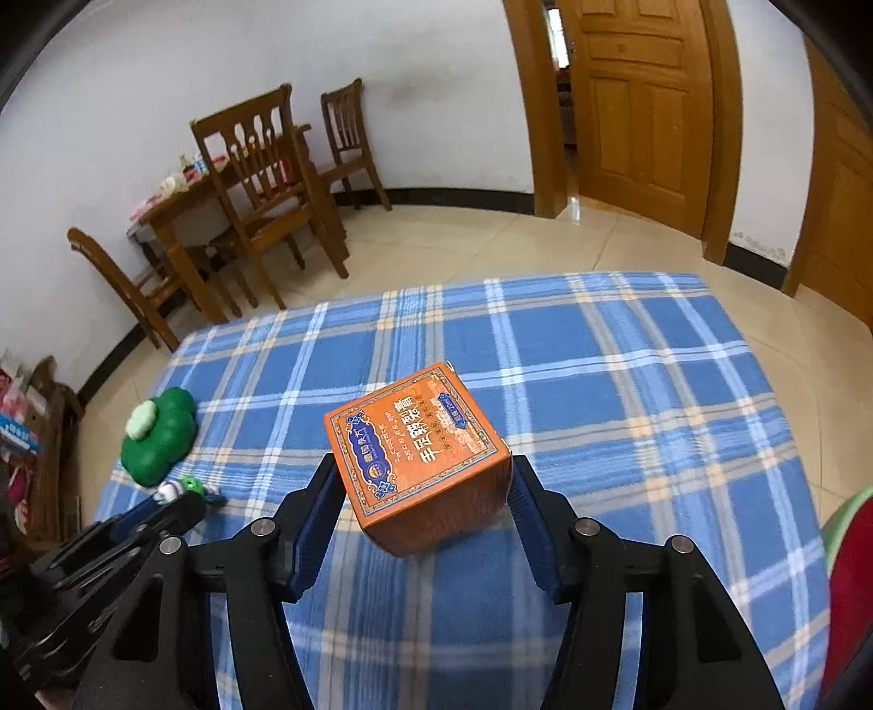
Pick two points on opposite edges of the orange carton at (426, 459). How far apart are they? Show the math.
Actual size: about 4.8 cm
Opposite edges: (348, 496), (494, 429)
Size in the image = sqrt((494 - 348)^2 + (496 - 429)^2) = 161 px
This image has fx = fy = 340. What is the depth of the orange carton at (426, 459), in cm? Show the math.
Distance = focal length * actual size / size in the image = 340 * 4.8 / 161 = 10.1 cm
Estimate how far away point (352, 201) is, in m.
2.15
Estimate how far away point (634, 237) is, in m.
1.27
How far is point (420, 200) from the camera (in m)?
1.91
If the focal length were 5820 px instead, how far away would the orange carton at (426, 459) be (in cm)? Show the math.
Distance = focal length * actual size / size in the image = 5820 * 4.8 / 161 = 173.5 cm
